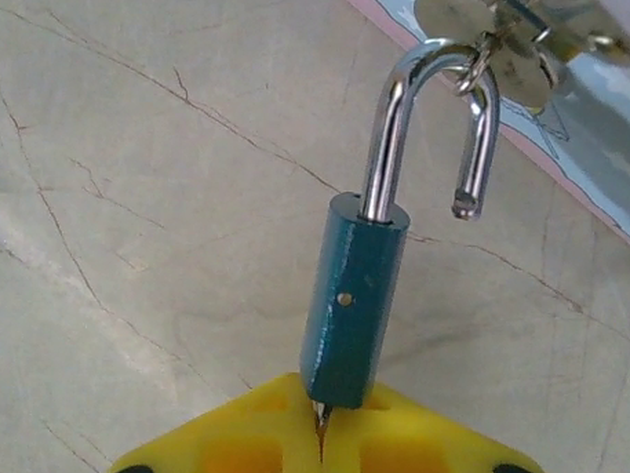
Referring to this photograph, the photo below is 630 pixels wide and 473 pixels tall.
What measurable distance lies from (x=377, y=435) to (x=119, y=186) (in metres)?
0.08

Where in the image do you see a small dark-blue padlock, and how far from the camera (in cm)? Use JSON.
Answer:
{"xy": [353, 298], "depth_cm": 7.3}

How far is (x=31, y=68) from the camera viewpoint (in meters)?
0.12

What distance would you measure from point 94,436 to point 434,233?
0.300 ft

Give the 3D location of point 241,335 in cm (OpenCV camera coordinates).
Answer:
(-1.6, 2.2, 12.3)

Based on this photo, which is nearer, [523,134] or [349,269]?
[349,269]

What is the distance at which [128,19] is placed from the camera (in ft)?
0.38

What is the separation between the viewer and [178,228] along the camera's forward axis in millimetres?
121

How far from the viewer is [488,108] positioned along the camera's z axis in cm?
7.5

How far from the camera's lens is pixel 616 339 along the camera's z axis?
0.12m

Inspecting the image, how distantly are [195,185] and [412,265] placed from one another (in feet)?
0.17

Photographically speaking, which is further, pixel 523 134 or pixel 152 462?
pixel 523 134

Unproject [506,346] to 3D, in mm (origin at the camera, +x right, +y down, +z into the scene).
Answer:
(42, 24, 120)

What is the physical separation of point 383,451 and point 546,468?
0.07m

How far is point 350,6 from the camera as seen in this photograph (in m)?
0.11

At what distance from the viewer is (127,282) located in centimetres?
12.3

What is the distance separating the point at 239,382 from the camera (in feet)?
0.41

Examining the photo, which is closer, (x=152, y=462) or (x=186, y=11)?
(x=152, y=462)
